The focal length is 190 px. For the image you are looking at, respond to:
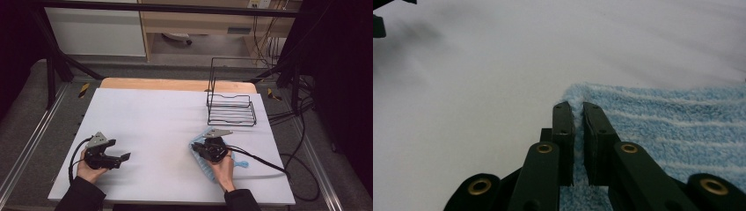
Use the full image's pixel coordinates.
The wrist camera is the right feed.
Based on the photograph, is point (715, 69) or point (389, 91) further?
point (389, 91)

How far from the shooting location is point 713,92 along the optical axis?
0.489ft

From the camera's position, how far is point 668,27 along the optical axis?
206 mm

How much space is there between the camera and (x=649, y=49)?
7.64 inches

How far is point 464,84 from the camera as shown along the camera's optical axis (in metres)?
0.21

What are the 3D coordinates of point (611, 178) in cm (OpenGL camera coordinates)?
(2.1, -3.0, -7.7)

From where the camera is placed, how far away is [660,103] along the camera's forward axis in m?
0.15

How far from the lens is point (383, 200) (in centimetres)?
15.3

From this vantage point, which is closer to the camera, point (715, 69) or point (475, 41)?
point (715, 69)

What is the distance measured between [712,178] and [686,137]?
78 millimetres

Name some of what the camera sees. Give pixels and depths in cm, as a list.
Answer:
- cloth (681, 132): 13.1 cm

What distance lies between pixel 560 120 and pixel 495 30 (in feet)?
0.72

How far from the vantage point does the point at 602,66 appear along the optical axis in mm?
192

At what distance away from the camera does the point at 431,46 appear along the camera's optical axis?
0.27m

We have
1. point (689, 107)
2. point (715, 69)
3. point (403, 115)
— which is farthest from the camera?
point (403, 115)

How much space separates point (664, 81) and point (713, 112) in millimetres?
46

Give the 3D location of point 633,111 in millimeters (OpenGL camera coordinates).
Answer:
(62, -5, -157)

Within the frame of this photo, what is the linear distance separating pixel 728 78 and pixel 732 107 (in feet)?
0.14
